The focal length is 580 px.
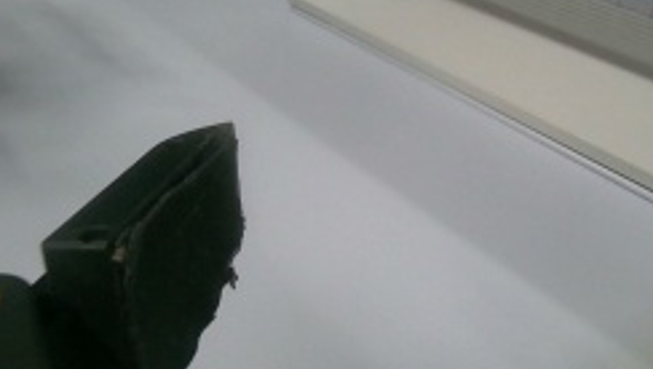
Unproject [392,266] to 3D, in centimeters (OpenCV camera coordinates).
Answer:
(2.9, 3.5, 25.4)

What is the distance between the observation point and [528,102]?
0.310 m

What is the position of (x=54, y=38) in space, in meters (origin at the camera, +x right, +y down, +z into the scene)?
(-0.189, -0.104, 0.431)

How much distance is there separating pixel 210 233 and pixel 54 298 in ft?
0.071

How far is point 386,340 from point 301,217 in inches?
3.01

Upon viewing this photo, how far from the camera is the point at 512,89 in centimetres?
32.0

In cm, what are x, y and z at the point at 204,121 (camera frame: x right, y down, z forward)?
(-6.8, -3.7, 34.4)

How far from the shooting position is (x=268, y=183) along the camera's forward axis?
0.301 metres

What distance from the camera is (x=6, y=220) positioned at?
29.7 centimetres

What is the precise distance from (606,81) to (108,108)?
0.293m

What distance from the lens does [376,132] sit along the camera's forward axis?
0.323 metres

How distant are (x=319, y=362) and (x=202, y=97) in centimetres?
19.6

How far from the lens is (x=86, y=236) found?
2.71 inches

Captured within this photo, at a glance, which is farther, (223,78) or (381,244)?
(223,78)

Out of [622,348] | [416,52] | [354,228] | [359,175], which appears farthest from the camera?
[416,52]

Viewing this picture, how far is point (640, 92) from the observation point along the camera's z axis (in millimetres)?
308

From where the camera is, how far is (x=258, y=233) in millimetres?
276

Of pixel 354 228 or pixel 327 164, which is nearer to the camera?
pixel 354 228

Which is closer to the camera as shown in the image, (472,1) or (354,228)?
(354,228)

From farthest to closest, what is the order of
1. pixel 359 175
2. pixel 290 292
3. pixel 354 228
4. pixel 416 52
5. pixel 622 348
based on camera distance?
pixel 416 52
pixel 359 175
pixel 354 228
pixel 290 292
pixel 622 348

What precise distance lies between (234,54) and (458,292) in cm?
23.7

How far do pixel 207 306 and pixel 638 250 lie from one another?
22.2cm

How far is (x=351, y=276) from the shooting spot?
25.3 centimetres
